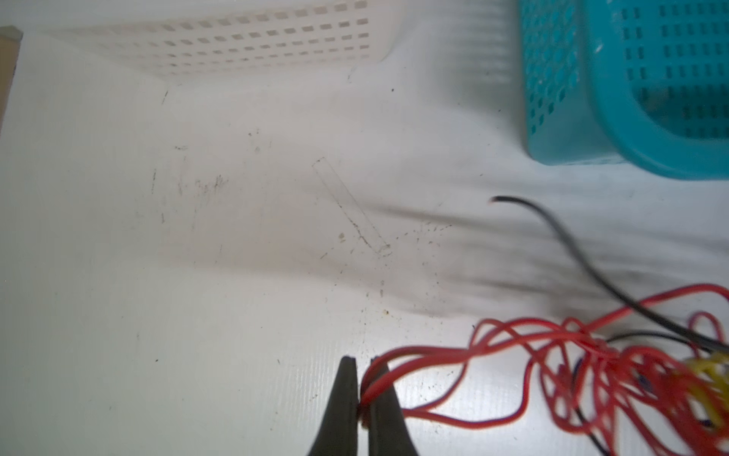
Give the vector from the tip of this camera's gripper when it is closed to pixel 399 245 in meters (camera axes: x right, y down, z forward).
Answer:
(0.027, -0.038, 0.099)

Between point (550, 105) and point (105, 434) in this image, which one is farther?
point (105, 434)

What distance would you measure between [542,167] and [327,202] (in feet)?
0.539

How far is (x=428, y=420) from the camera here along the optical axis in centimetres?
18.3

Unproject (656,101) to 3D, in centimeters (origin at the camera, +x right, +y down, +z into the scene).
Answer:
(21.7, -8.8, 18.8)

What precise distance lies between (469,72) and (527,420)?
243 mm

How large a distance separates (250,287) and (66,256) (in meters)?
0.158

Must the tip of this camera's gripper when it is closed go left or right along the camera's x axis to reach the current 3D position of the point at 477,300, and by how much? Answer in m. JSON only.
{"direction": "right", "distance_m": 0.084}

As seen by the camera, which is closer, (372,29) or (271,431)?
(372,29)

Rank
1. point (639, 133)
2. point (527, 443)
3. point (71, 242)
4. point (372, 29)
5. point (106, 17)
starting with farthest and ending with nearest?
point (71, 242), point (527, 443), point (372, 29), point (106, 17), point (639, 133)

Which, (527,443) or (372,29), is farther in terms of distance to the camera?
(527,443)

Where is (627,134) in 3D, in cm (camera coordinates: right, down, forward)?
(9.1, -3.0, 8.8)

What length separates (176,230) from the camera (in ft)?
0.671

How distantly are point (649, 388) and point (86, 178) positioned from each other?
0.443m

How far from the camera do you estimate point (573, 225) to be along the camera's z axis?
187 millimetres

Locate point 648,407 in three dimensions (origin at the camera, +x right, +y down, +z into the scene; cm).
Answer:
(19.6, 11.6, 17.4)

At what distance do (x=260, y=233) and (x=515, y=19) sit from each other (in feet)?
0.832

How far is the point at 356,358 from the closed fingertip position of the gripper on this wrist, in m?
0.103

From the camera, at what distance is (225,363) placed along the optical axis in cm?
19.4

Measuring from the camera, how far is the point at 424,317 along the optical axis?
0.617 ft

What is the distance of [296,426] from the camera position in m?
0.188

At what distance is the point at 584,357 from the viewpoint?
174mm

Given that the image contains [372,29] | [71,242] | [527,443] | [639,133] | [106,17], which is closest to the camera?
[639,133]

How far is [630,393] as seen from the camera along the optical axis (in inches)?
6.56

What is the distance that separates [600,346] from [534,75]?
17.6 cm

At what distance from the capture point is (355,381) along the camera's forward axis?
3.12 inches

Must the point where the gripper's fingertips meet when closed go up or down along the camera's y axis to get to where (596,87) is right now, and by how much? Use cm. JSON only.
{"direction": "up", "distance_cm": 9.7}
